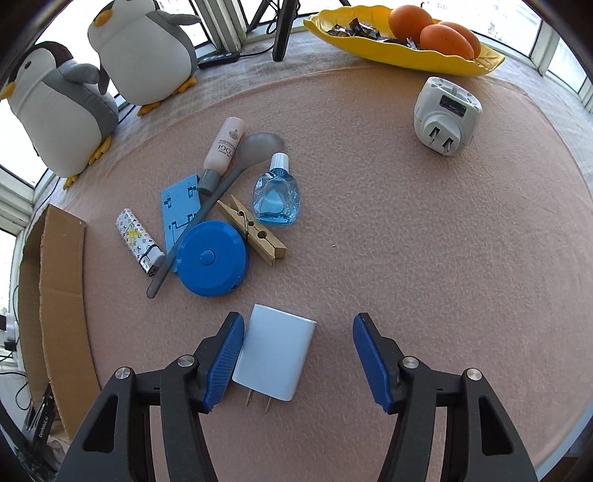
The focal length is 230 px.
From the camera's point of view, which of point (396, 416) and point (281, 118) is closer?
point (396, 416)

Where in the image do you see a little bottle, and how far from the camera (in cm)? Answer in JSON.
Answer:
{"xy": [276, 197], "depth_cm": 13.9}

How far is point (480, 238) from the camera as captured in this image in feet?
0.420

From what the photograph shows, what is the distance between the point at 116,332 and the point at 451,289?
0.889 feet

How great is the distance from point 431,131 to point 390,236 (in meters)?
0.089

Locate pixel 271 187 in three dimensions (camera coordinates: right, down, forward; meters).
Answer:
(-0.017, -0.044, 0.140)

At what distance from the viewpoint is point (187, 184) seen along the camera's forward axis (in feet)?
0.548

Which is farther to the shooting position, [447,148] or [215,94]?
[215,94]

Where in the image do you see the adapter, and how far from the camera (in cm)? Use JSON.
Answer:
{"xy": [447, 113], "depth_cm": 11.5}

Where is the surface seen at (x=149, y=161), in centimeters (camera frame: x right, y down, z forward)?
(-16.2, -10.6, 19.8)

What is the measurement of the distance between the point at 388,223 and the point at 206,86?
0.283 metres

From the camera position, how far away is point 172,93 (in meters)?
0.231

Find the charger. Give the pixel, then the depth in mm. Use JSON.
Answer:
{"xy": [276, 356], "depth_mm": 110}

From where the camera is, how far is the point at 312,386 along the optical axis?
124 millimetres

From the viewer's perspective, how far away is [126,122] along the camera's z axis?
24.7 cm

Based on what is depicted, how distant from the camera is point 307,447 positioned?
0.112 meters

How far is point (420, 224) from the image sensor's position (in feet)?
0.454

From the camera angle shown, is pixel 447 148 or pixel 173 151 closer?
pixel 447 148

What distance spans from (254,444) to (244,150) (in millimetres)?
218

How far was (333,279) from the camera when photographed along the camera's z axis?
0.454 feet

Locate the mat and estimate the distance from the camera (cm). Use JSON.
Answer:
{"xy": [408, 260], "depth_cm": 13.4}
